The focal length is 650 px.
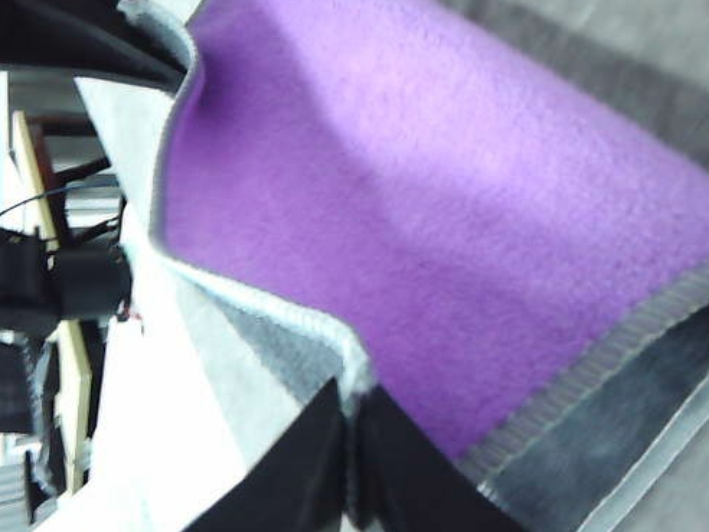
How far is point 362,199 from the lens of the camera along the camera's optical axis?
0.185 m

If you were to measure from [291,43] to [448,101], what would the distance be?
2.98 inches

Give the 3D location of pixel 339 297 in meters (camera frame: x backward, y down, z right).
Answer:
(-0.170, 0.008, -0.004)

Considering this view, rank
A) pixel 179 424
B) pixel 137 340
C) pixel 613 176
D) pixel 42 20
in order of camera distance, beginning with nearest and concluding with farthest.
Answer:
pixel 613 176 < pixel 42 20 < pixel 179 424 < pixel 137 340

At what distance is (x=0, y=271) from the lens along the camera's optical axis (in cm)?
54.1

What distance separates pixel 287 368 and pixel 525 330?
0.052m

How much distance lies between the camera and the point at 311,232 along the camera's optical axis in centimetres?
18.7

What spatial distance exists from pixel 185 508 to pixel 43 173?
105.0cm

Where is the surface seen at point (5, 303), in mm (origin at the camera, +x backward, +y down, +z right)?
(-550, 31, -293)

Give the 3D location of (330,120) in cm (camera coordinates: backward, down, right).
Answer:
(-20.5, -4.6, -0.8)

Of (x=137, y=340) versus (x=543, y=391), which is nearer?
(x=543, y=391)

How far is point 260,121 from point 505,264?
0.106 metres

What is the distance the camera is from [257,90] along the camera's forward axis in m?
0.226

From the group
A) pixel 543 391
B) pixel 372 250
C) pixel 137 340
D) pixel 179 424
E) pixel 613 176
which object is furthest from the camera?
pixel 137 340

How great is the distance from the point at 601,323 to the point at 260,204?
107mm

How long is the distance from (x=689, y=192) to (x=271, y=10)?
6.52 inches

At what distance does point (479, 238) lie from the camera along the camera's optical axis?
0.159 meters

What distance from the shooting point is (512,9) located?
0.180m

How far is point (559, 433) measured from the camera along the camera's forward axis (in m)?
0.163

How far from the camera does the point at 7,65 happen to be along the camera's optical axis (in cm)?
24.4

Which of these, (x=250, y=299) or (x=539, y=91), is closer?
(x=250, y=299)

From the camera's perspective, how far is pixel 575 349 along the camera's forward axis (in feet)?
0.438

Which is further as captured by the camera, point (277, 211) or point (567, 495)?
point (277, 211)
